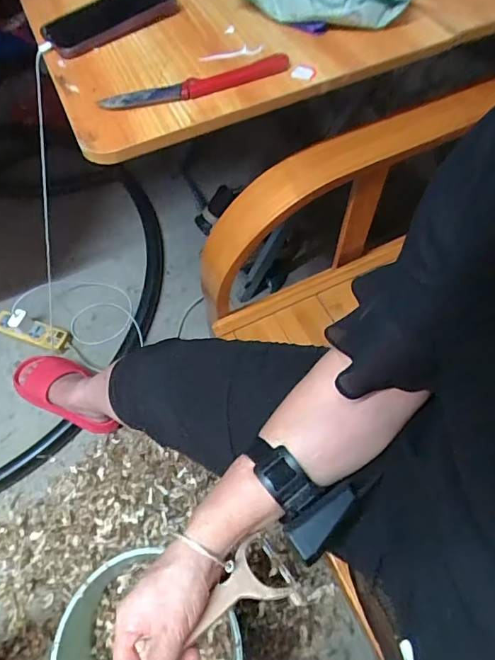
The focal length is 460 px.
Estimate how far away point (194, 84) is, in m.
0.464
